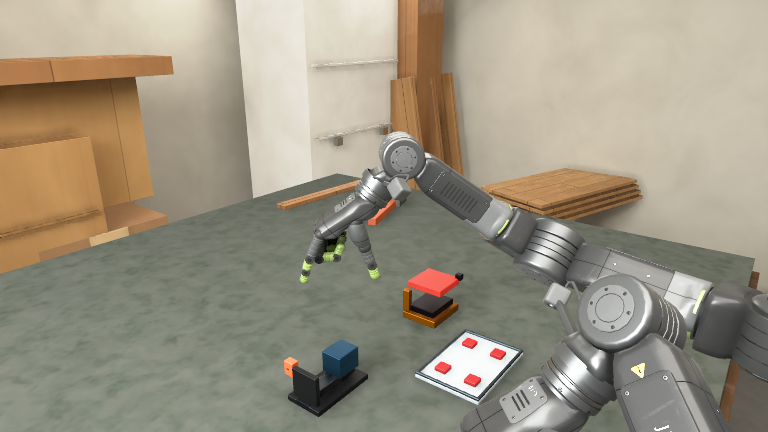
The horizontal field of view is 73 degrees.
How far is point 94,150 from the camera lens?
2.475 metres

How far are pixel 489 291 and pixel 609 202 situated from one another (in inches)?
80.81

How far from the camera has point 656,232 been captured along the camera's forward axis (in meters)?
3.294

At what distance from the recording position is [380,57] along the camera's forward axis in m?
3.279

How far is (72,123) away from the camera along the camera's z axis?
2.376 m

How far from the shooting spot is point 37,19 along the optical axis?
255.1cm

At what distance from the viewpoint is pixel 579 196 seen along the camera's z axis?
2956 mm

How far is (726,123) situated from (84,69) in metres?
3.213

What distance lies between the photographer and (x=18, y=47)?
98.91 inches

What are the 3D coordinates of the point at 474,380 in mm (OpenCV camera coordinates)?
(173, 314, 1002)

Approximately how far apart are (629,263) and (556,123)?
2.901 meters

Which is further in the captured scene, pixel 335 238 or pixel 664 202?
pixel 664 202

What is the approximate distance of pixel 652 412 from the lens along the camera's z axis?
0.387 metres

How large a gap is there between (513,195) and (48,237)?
2289mm

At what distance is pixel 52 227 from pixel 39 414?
5.165 ft

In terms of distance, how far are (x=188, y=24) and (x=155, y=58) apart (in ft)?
3.254

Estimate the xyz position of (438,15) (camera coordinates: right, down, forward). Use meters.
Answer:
(0.356, -1.309, 3.421)

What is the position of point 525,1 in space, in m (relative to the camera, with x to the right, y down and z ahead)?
(0.921, -1.396, 3.411)

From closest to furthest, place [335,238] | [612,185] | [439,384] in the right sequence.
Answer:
[335,238] → [439,384] → [612,185]

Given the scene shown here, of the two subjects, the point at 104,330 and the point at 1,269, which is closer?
the point at 104,330

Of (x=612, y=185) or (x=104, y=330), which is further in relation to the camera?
(x=612, y=185)

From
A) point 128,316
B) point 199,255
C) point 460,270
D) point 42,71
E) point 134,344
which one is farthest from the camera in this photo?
point 42,71

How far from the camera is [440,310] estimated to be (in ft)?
4.051
